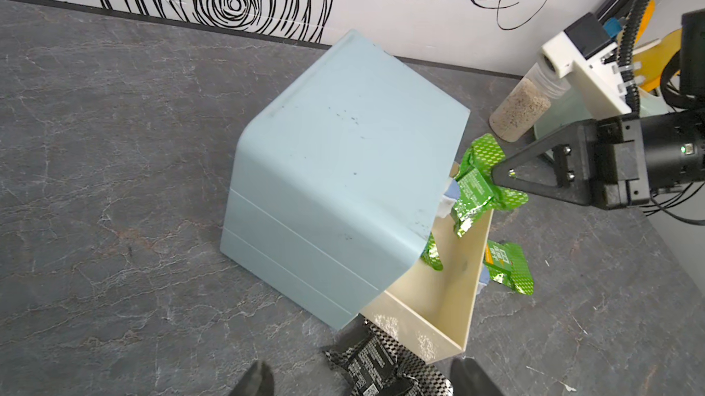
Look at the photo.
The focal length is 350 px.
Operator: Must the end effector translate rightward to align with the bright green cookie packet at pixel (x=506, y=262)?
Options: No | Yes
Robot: Yes
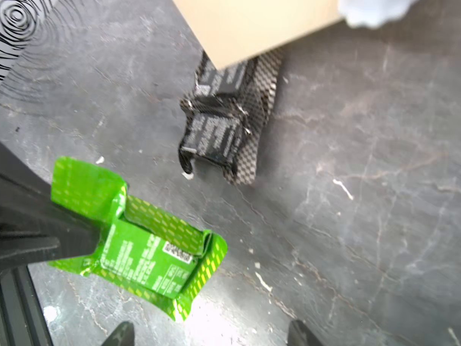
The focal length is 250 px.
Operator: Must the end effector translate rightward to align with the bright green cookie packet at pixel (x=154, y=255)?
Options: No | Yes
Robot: No
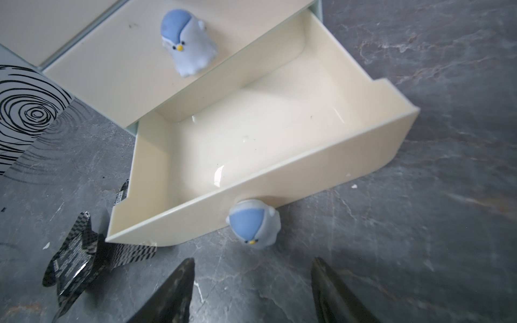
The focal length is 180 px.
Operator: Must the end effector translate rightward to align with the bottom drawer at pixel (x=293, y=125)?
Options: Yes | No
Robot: Yes
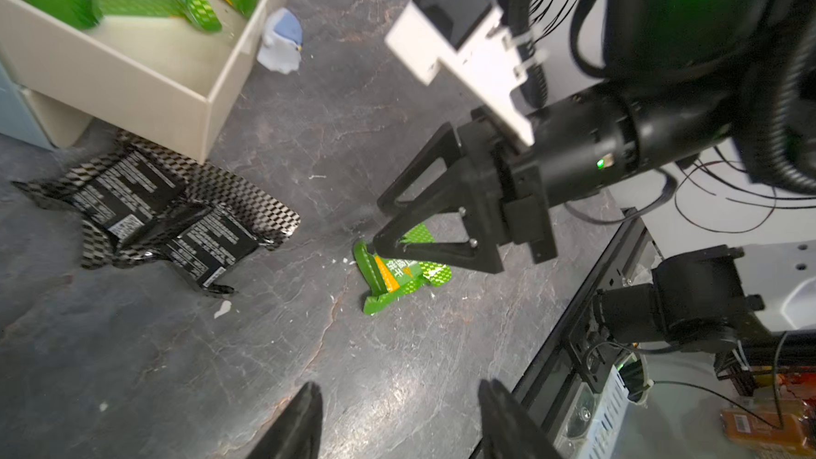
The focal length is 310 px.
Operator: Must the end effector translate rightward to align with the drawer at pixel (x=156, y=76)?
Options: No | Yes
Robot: No
